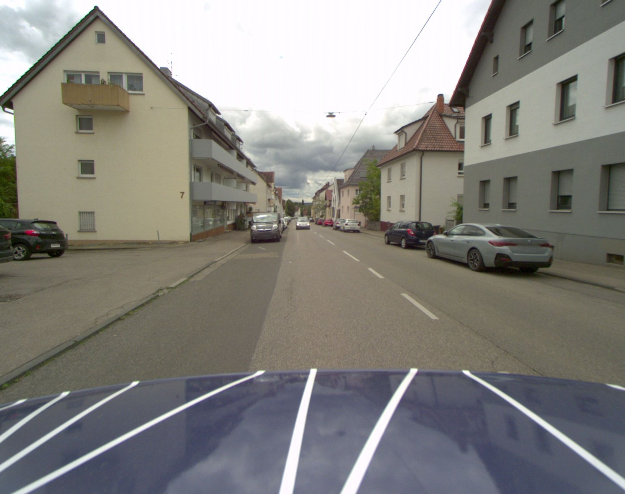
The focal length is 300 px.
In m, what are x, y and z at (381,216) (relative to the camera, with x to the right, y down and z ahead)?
(7.80, -3.47, 33.12)

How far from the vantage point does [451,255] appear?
33.4 ft

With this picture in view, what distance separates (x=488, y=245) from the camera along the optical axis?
8.39 metres

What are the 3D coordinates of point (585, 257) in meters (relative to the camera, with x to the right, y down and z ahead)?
(9.07, 0.33, 9.90)

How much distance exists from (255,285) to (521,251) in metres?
7.16

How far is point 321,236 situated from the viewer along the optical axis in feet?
77.9

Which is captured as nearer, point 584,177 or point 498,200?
point 584,177

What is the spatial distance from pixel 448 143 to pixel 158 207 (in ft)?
72.3

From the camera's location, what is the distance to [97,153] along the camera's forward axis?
17710mm

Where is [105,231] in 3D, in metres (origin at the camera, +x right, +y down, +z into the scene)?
(-12.83, -1.05, 18.45)

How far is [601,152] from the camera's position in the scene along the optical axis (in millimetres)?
9057

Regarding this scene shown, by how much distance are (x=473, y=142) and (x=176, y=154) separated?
17.3 metres

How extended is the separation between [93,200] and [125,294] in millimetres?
15319

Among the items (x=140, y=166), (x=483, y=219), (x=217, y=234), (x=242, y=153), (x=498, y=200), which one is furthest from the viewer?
(x=242, y=153)

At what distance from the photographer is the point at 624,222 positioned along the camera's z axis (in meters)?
8.60

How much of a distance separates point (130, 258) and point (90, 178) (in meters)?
9.59

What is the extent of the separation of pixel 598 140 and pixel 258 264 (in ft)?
38.9

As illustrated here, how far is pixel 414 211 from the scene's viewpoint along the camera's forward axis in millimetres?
24003

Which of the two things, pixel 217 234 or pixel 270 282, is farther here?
pixel 217 234

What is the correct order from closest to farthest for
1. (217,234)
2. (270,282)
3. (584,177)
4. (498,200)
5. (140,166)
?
1. (270,282)
2. (584,177)
3. (498,200)
4. (140,166)
5. (217,234)

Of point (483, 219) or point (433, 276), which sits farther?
point (483, 219)

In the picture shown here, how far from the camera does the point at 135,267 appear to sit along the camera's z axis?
33.3ft

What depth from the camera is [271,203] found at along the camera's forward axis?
6680 cm
